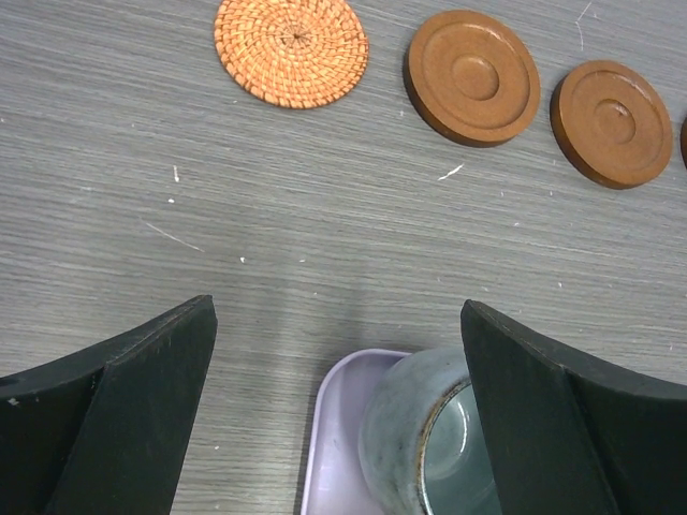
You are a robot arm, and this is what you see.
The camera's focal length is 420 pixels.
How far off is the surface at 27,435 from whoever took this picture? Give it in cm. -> The z-distance from the camera to the surface at 27,435 is 6.0 cm.
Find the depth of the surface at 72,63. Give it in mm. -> The depth of the surface at 72,63 is 258 mm.
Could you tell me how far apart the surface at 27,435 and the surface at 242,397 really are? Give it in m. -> From the surface at 27,435 to the surface at 242,397 it is 0.188 m.
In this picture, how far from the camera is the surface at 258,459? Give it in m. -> The range from the camera to the surface at 258,459 is 0.235 m.
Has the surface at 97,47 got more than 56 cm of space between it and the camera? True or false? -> False.
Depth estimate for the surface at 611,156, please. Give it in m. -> Seen from the camera, the surface at 611,156 lies at a depth of 0.328 m.
